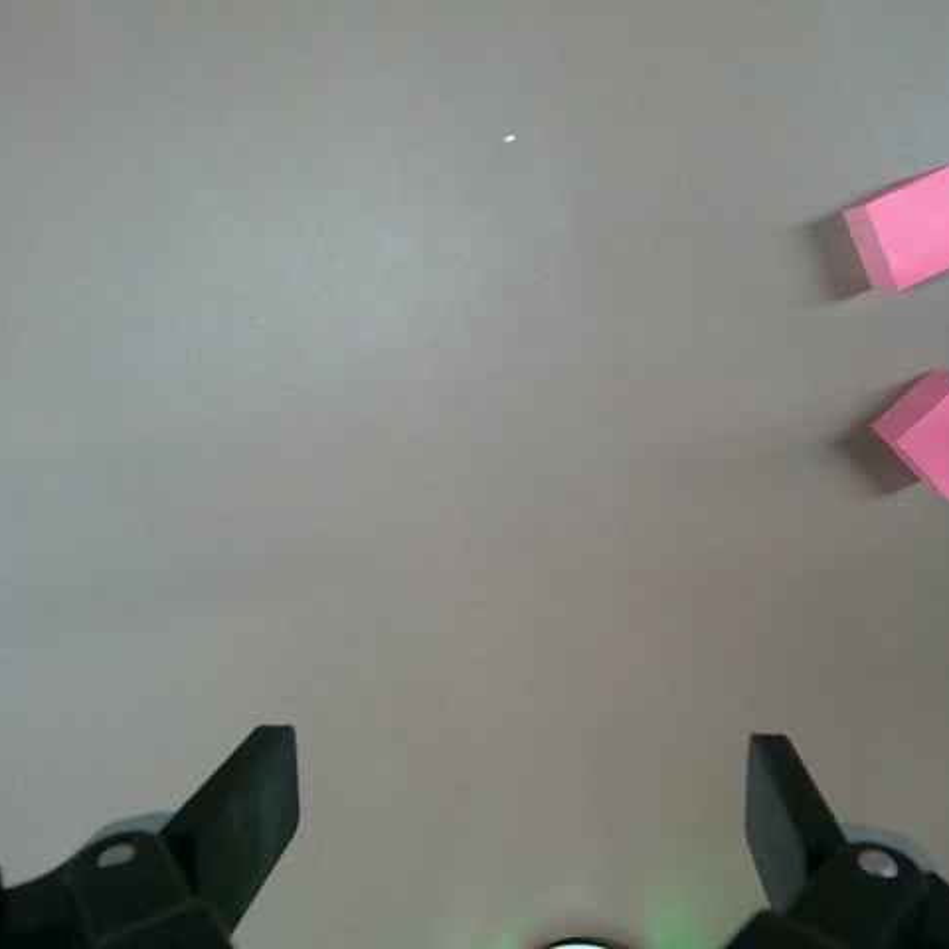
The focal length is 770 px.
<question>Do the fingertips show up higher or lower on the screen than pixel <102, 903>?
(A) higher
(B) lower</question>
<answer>A</answer>
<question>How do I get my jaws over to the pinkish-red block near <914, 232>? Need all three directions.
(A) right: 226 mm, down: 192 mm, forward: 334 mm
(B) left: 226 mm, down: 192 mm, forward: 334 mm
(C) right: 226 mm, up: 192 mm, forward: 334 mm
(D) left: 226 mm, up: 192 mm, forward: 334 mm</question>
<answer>C</answer>
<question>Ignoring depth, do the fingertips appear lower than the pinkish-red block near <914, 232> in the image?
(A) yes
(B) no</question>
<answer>A</answer>
